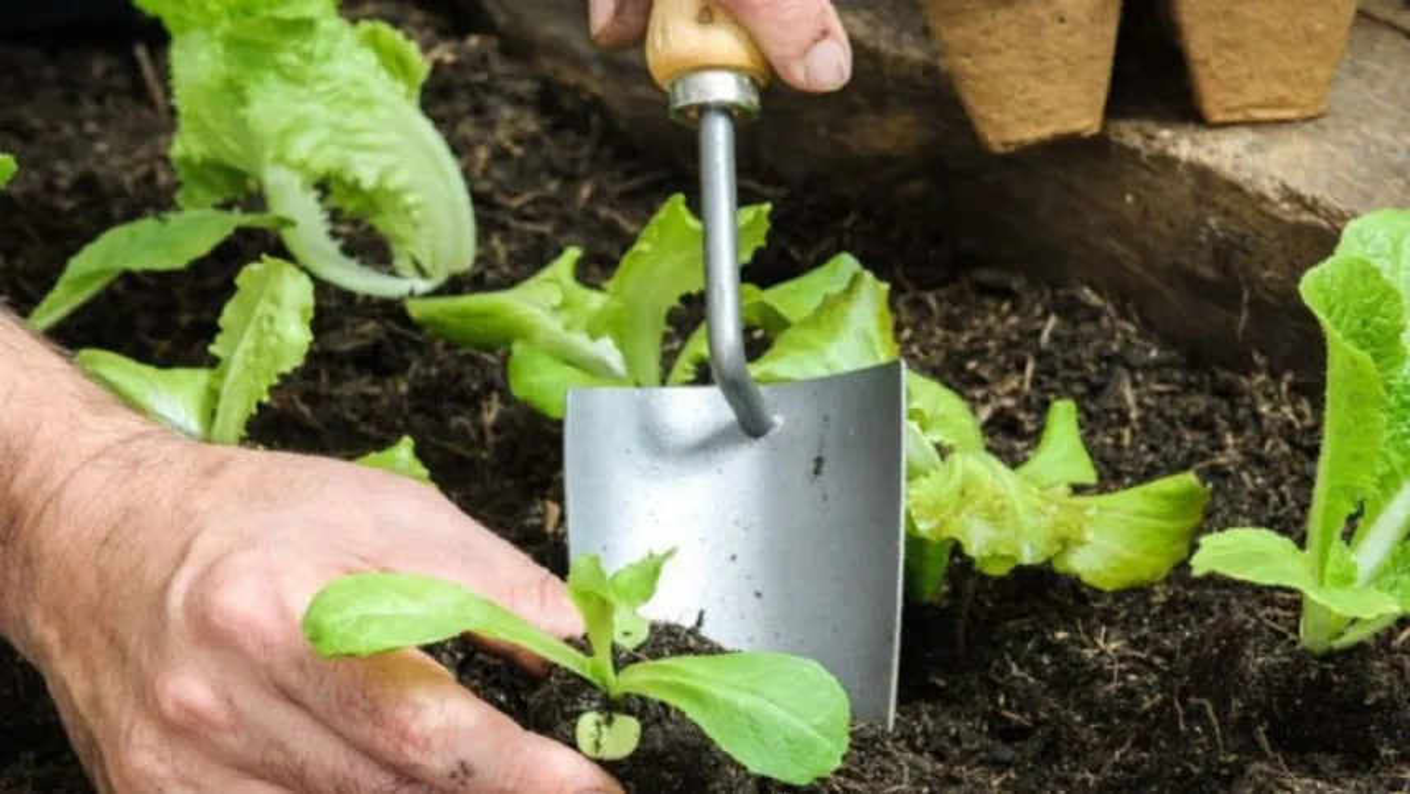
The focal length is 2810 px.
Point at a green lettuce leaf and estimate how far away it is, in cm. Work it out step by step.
Pixel: (1058, 523)
Endpoints: (906, 503), (1190, 539)
Apparent size = √((1190 − 906)² + (539 − 503)²) = 286 px
Physical size ≈ 7.6 cm
Depth = focal length × physical size ÷ apparent size = 2810 × 7.6 ÷ 286 = 74.7 cm
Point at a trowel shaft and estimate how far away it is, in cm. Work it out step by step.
Pixel: (727, 270)
Endpoints: (710, 106), (747, 432)
Apparent size = √((747 − 710)² + (432 − 106)²) = 328 px
Physical size ≈ 8.6 cm
Depth = focal length × physical size ÷ apparent size = 2810 × 8.6 ÷ 328 = 73.7 cm
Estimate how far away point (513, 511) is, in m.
0.835
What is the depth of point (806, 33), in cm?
72.9
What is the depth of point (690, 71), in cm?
73.4
